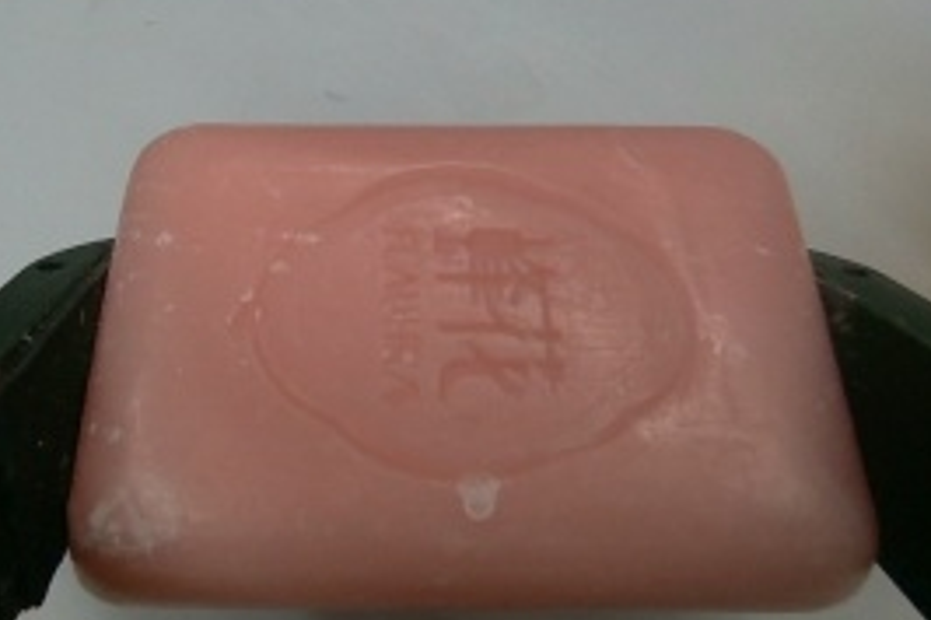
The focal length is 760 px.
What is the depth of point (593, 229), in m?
0.080
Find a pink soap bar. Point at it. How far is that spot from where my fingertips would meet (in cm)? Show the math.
Where the fingertips would meet: pixel (437, 299), depth ≈ 11.2 cm
Pink soap bar: pixel (467, 390), depth ≈ 7.2 cm
Ahead = object depth - fingertip depth = 7.2 - 11.2 = -4.0 cm
Right of the fingertips ≈ 0.0 cm
Down from the fingertips ≈ 0.6 cm
Total distance = √(ahead² + right² + down²) = √((-4.0)² + 0.0² + 0.6²) = 4.0 cm
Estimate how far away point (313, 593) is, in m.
0.068
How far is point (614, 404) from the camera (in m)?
0.071
